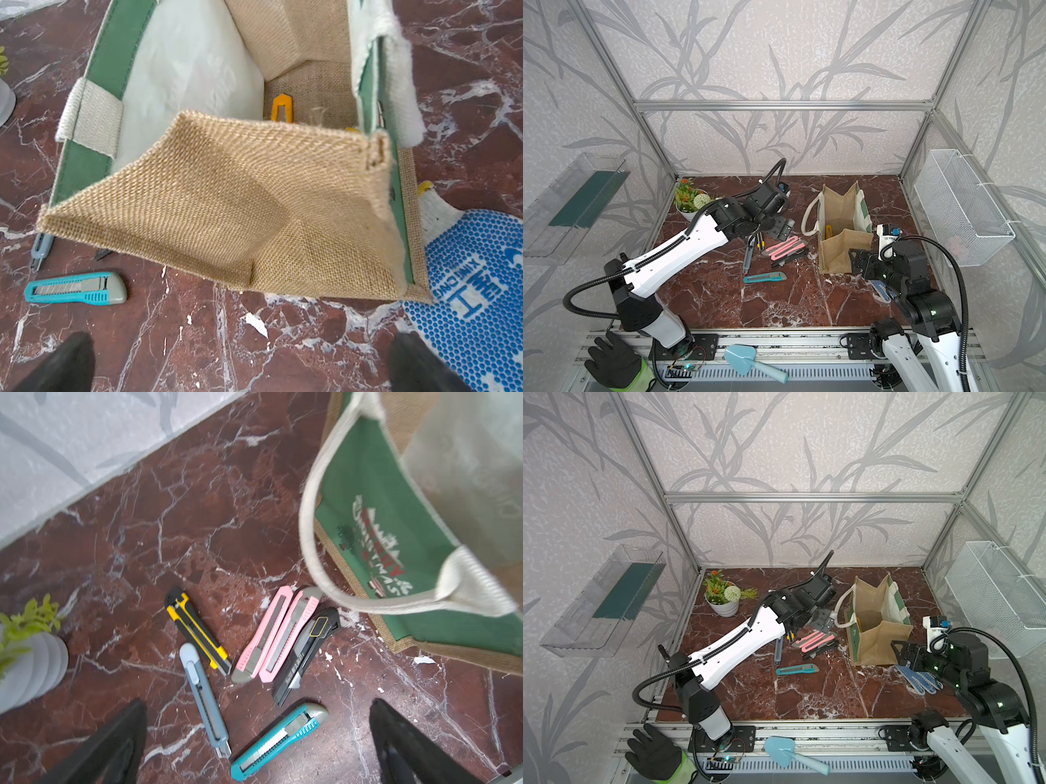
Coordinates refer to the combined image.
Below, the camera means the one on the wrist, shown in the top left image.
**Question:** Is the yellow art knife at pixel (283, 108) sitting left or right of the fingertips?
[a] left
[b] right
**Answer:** b

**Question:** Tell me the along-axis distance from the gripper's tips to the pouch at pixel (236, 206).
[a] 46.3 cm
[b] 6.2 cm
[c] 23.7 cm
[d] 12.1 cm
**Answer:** d

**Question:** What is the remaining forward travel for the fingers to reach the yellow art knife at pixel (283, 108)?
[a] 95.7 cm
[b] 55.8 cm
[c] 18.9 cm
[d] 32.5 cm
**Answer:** d

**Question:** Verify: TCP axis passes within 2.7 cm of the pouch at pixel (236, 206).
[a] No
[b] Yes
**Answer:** a

